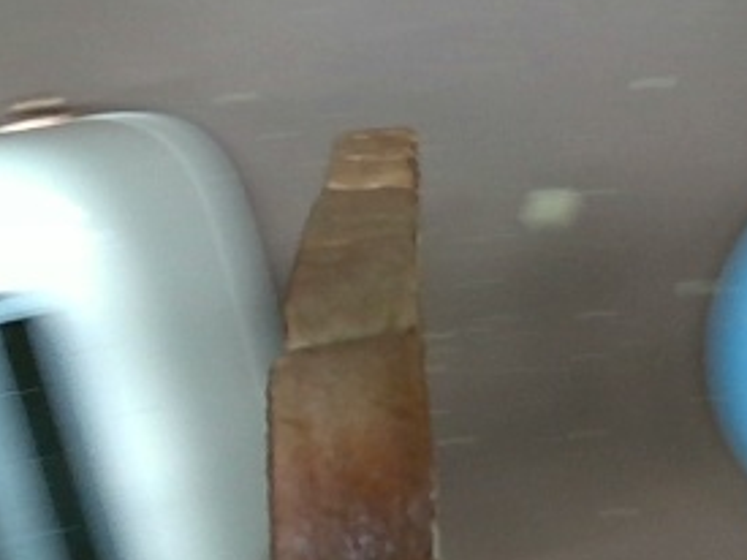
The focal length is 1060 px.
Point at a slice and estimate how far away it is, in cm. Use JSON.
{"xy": [357, 433], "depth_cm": 12.1}
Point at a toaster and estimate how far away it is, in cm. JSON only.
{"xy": [172, 368], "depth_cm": 37.3}
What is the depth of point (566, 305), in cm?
51.2
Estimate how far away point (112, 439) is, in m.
0.356
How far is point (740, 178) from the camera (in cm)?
50.1
